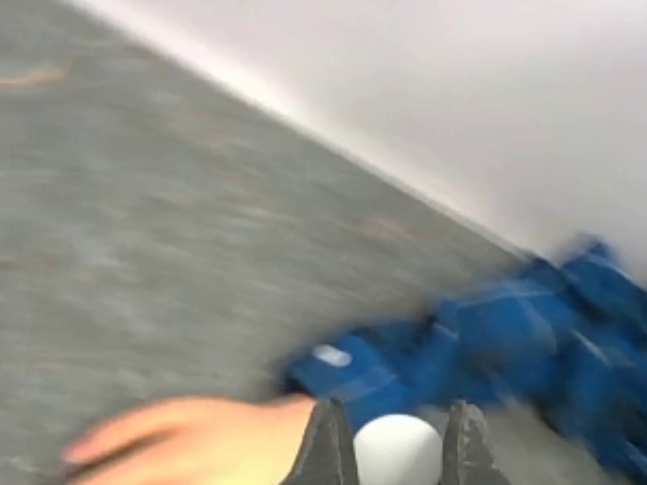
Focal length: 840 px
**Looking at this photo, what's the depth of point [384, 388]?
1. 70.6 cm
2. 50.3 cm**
2. 50.3 cm

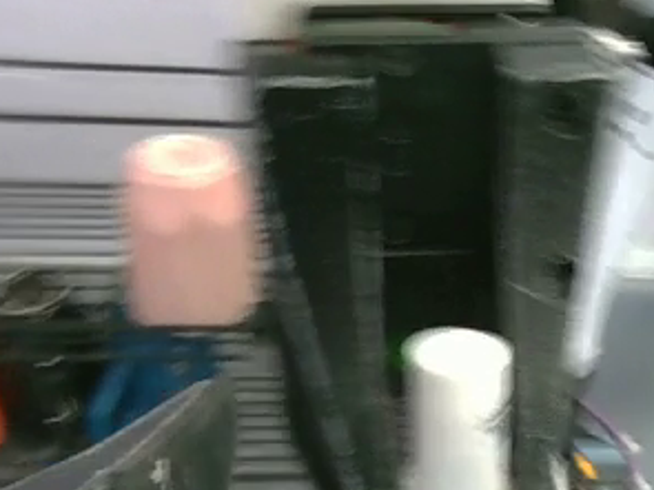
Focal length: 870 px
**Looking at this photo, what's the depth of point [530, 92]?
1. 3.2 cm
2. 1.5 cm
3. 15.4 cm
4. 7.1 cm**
3. 15.4 cm

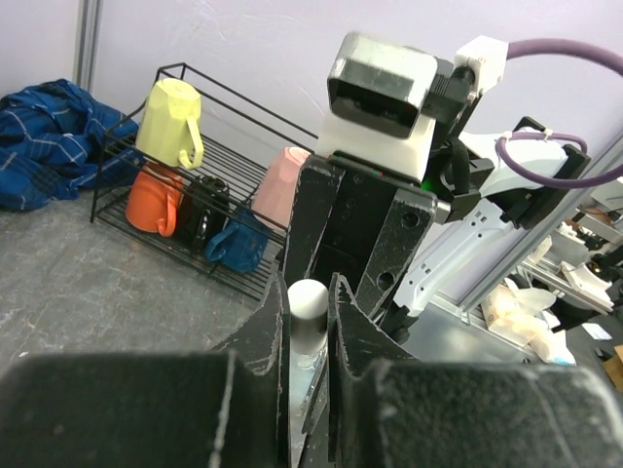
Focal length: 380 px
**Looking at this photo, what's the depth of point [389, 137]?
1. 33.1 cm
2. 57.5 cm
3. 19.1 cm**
3. 19.1 cm

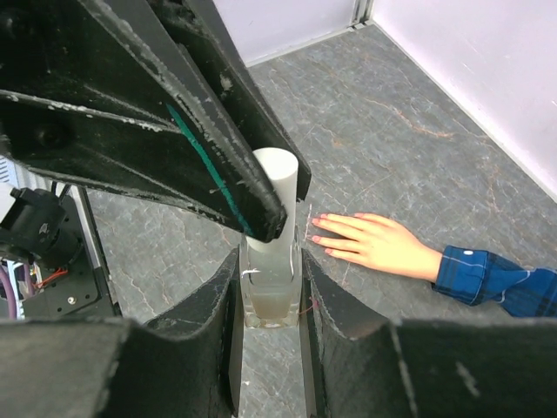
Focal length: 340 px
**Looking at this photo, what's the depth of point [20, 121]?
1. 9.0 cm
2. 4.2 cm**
1. 9.0 cm

